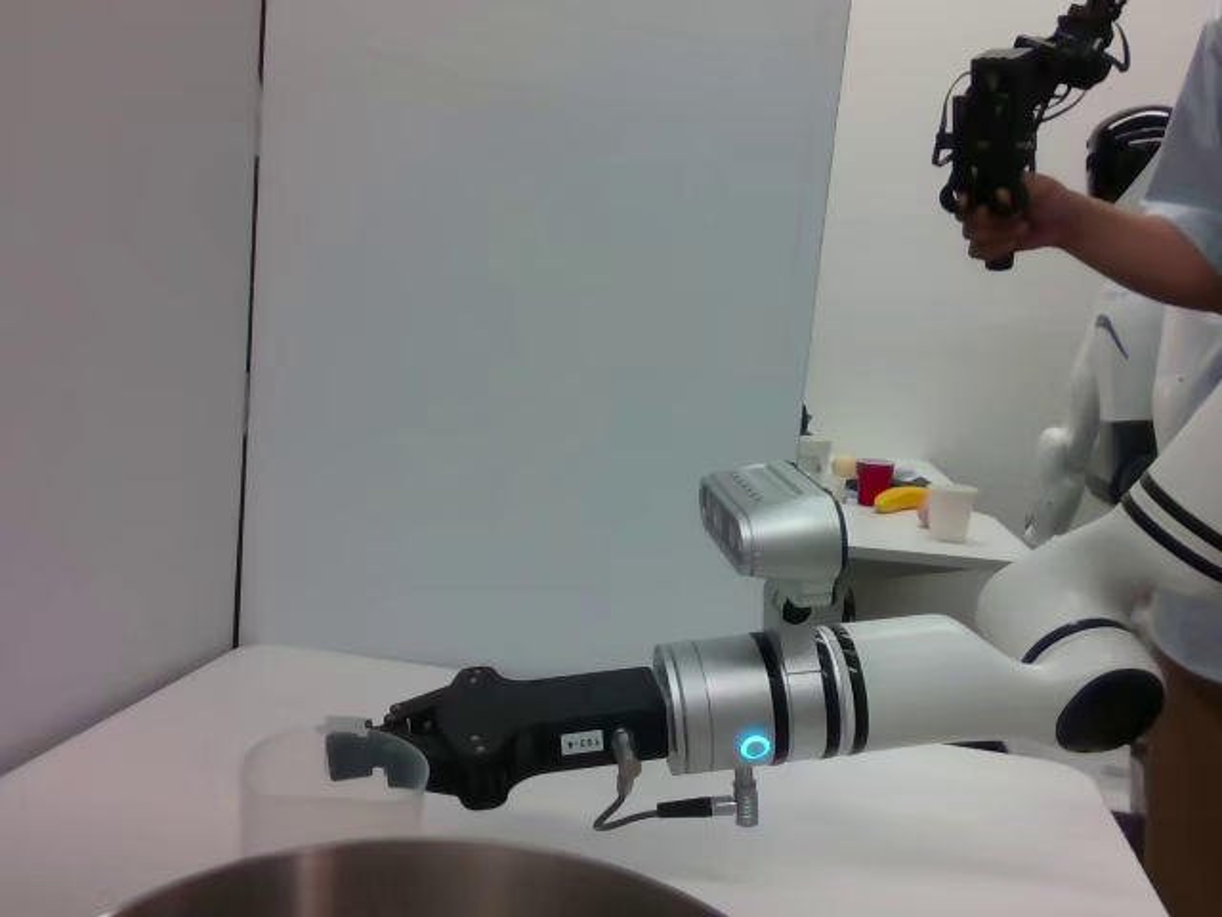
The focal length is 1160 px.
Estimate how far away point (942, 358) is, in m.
2.53
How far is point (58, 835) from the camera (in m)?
0.57
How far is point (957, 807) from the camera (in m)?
0.69
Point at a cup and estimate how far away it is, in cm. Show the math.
Pixel: (948, 501)
Edge pixels: (946, 542), (953, 487)
Size in the image = √((953 − 946)² + (542 − 487)²) = 55 px
True size ≈ 8.8 cm
Distance = focal length × true size ÷ size in the image = 1160 × 8.8 ÷ 55 = 185.6 cm
